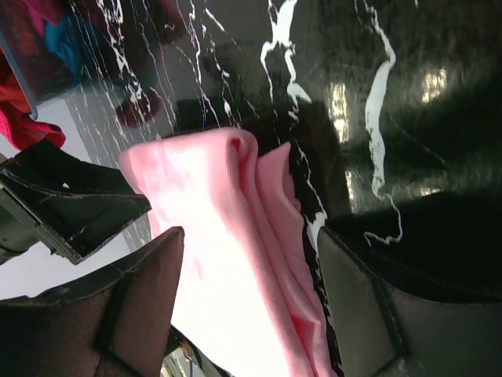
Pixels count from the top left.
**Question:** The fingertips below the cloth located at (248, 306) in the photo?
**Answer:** No.

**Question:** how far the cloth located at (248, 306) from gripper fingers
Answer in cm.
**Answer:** It's 5.9 centimeters.

